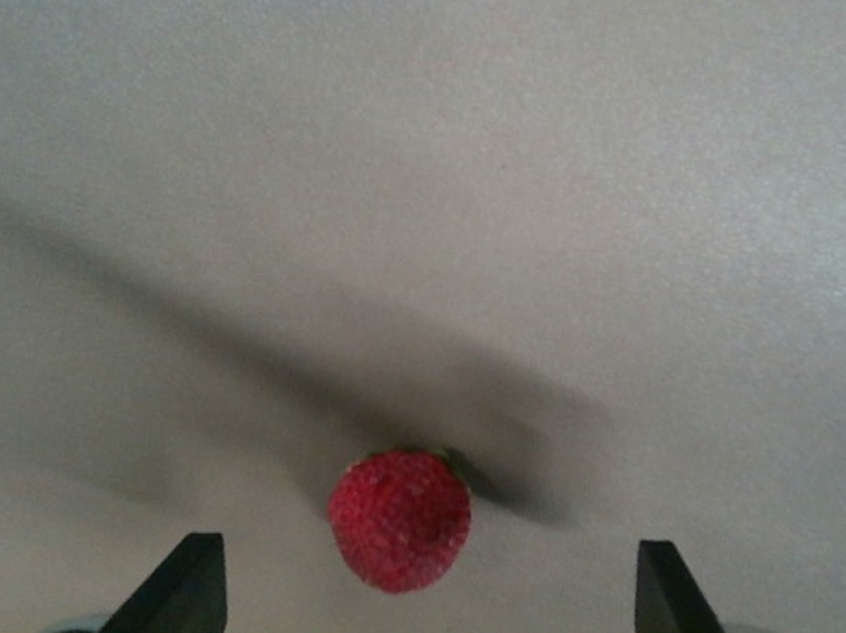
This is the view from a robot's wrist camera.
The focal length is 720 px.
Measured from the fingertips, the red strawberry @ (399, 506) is 2.5 cm away.
